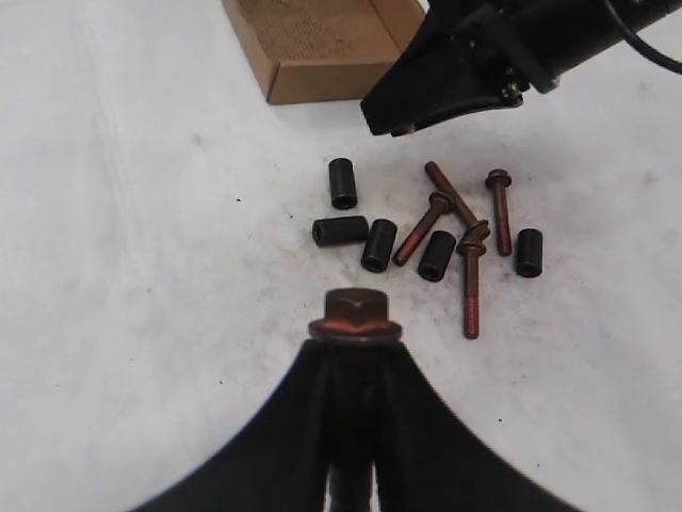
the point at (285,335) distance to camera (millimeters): 299
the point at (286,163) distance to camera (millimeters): 371
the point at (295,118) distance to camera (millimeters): 399
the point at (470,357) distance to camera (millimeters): 329
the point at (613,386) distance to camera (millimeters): 350
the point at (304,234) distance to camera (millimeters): 342
